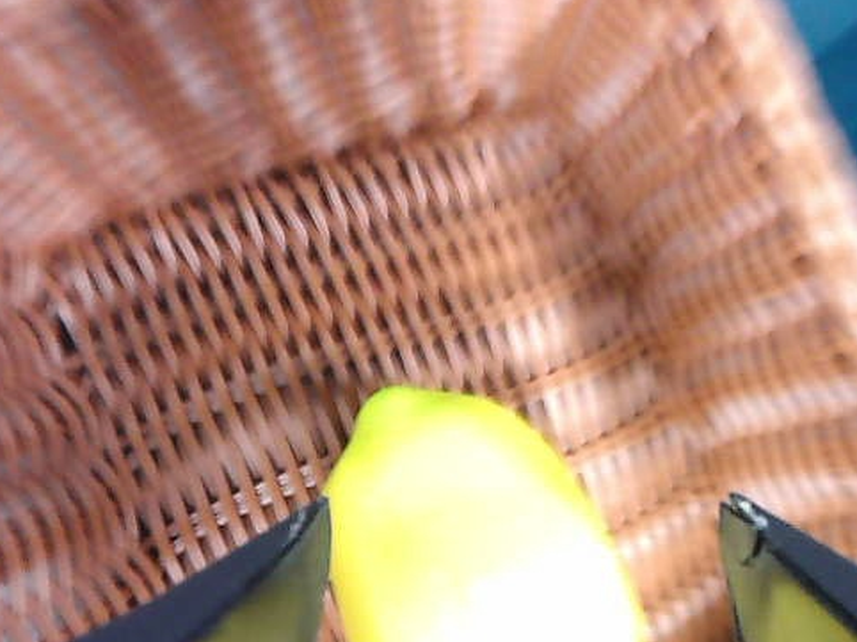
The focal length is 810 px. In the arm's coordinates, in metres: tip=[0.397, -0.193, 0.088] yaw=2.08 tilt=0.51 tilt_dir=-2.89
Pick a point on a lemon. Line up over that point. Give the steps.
Lemon: at (482, 593)
Where the gripper would land: (489, 505)
Gap right in the picture ≈ -0.011 m
Gap up in the picture ≈ -0.005 m
Picture right, in the arm's axes = (cos(yaw), sin(yaw)) = (cos(2.08), sin(2.08)) = (-0.487, 0.873)
Picture up, in the arm's axes = (-sin(yaw), cos(yaw)) = (-0.873, -0.487)
Move = gap right * picture right + gap up * picture up = -0.011 * (-0.487, 0.873) + (-0.005) * (-0.873, -0.487) = (0.010, -0.007) m
Target = tip + move = (0.397, -0.193) + (0.010, -0.007) = (0.407, -0.200) m
Distance to move = sqrt(0.010^2 + (-0.007)^2) = 0.012 m
Lined up before moving (within 0.02 m)? 0.012 < 0.02, so yes
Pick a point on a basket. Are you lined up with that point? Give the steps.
Basket: at (534, 288)
Where the gripper would land: (489, 505)
Gap right in the picture ≈ 0.011 m
Gap up in the picture ≈ 0.055 m
Picture right, in the arm's axes = (cos(yaw), sin(yaw)) = (cos(2.08), sin(2.08)) = (-0.487, 0.873)
Picture up, in the arm's axes = (-sin(yaw), cos(yaw)) = (-0.873, -0.487)
Move = gap right * picture right + gap up * picture up = 0.011 * (-0.487, 0.873) + 0.055 * (-0.873, -0.487) = (-0.053, -0.017) m
Target = tip + move = (0.397, -0.193) + (-0.053, -0.017) = (0.344, -0.210) m
Distance to move = sqrt((-0.053)^2 + (-0.017)^2) = 0.056 m
Lined up (within 0.02 m)? 0.056 >= 0.02, so no
